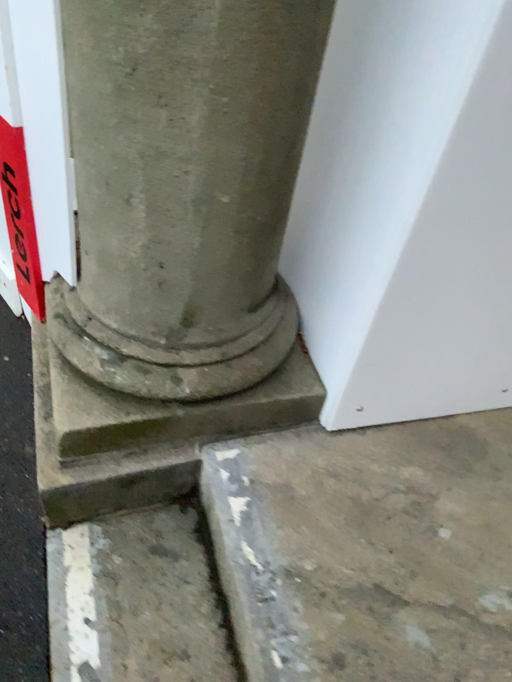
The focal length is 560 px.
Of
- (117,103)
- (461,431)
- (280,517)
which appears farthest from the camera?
(461,431)

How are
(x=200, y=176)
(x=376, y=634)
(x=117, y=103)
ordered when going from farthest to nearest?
(x=376, y=634), (x=200, y=176), (x=117, y=103)

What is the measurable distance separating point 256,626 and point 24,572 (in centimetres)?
53

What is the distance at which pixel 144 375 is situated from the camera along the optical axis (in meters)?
1.10

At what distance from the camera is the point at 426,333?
43.5 inches

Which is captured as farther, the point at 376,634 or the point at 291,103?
the point at 376,634

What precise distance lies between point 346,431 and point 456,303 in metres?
0.39

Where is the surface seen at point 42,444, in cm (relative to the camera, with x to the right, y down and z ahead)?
(-43, 22, 114)

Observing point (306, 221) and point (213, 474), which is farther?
point (306, 221)

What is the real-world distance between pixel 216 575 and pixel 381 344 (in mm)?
585

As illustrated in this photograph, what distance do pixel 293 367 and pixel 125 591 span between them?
0.58 meters

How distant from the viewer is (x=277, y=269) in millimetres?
1411

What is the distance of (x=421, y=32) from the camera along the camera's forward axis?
0.82 m

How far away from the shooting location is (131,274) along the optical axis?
1.02 m

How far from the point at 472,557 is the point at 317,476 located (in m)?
0.34

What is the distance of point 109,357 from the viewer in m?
1.11

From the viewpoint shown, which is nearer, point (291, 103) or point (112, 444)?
point (291, 103)

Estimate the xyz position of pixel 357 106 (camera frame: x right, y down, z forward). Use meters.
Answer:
(0.19, -0.41, 1.02)

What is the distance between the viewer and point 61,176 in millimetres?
1037

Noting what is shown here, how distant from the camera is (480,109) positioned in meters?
0.79

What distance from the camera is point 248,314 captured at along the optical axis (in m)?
1.15

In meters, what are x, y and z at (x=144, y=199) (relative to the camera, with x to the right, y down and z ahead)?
(-0.18, -0.21, 0.90)

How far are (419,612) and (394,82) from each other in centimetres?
92
